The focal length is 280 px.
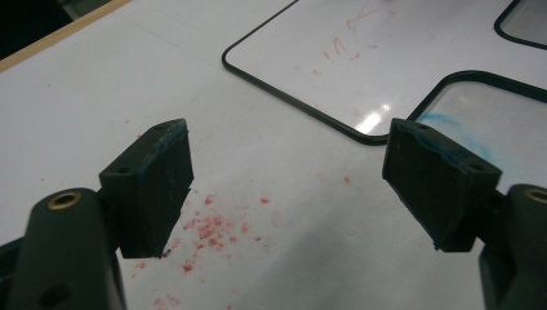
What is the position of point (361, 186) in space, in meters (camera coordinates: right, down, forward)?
(0.046, 0.016, 0.147)

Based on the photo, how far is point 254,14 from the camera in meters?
0.27

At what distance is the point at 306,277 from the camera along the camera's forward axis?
12.6cm

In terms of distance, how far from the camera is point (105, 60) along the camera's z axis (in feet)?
0.91

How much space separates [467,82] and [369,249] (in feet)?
0.41

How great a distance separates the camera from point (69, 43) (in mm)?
318

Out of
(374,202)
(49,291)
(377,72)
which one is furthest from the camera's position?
(377,72)

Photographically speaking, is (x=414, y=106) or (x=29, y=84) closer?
(x=414, y=106)

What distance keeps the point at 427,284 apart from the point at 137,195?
0.383 ft

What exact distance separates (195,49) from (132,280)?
19.8cm

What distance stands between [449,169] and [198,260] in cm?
11.8

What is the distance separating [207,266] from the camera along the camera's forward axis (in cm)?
13.8

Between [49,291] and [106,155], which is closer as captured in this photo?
[49,291]

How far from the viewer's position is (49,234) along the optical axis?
6.0cm

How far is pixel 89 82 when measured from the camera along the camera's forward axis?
26.0cm

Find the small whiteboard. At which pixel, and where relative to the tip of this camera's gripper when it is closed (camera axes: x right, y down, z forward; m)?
[334,71], offset (0.038, -0.054, 0.090)

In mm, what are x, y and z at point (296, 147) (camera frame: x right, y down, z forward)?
(13, -4, 169)

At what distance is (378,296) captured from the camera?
0.382ft
